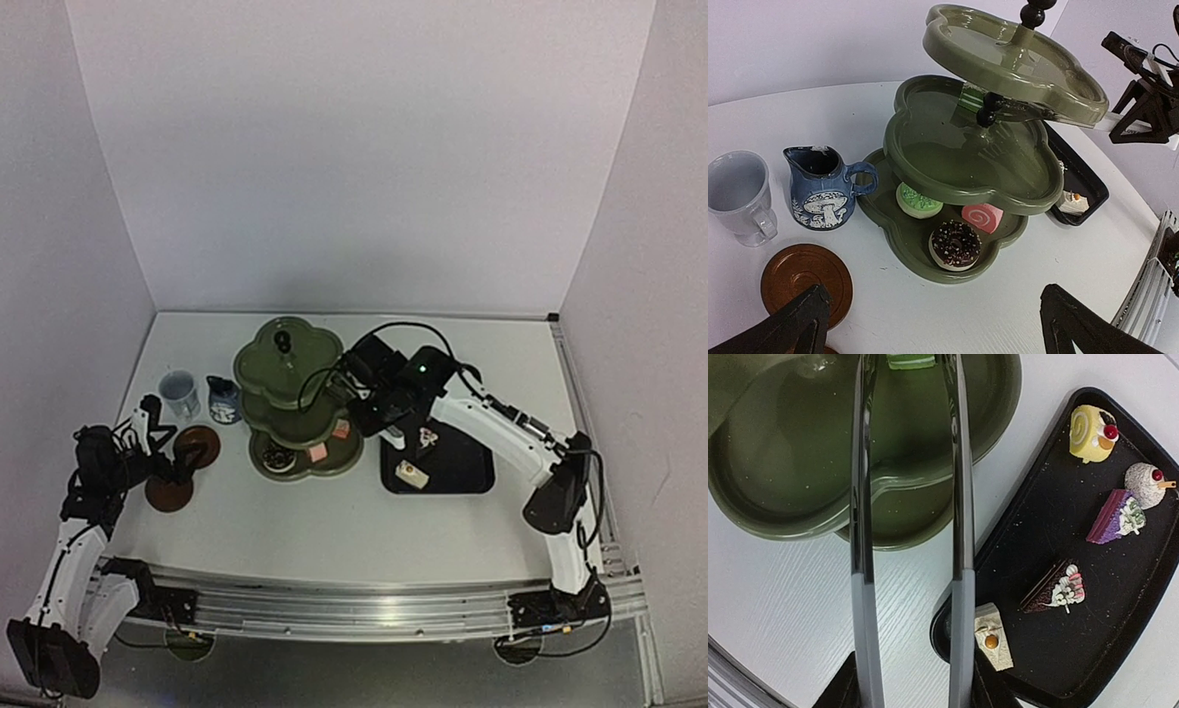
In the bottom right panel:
(1) How far must the fingertips go to be at the stand at (780, 481)? A rough figure will do. Use a full sentence.
Solution: Distance from the claw tips to the stand at (780, 481) is estimated at 13 cm.
